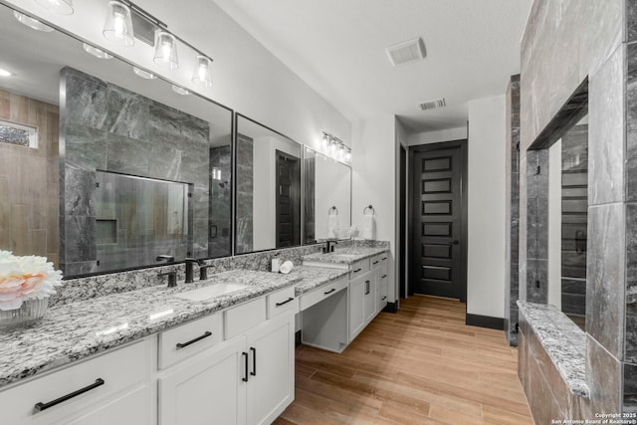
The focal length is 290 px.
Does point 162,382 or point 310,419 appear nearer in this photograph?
point 162,382

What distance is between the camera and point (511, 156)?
299cm

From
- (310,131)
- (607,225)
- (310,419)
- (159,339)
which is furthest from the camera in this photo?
(310,131)

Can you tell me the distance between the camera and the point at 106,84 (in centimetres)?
144

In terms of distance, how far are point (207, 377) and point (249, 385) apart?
12.6 inches

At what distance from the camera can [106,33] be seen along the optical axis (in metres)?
1.43

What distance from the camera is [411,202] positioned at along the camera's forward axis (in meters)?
4.82

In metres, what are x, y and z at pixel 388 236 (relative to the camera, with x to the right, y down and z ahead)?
(0.97, 0.33, 3.95)

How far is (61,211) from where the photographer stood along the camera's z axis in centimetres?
126

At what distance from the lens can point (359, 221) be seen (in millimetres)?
4160

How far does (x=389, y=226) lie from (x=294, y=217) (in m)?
1.58

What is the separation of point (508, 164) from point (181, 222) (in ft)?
10.6

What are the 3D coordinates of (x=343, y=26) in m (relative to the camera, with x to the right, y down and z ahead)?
(0.20, -1.44, 2.22)

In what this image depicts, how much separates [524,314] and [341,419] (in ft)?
4.53

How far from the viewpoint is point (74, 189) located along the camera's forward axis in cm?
130

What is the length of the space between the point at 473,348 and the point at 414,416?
4.44 ft

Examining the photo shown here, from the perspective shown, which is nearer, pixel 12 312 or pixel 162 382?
pixel 12 312

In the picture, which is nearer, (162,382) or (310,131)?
(162,382)

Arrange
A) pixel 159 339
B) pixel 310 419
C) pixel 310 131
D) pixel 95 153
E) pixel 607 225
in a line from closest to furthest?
pixel 607 225 → pixel 159 339 → pixel 95 153 → pixel 310 419 → pixel 310 131

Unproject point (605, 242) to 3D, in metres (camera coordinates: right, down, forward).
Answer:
(0.91, 0.10, 0.91)

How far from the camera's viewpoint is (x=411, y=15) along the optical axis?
2.10 meters

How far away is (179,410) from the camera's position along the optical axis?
3.78 ft

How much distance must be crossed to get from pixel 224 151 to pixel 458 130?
3883 millimetres
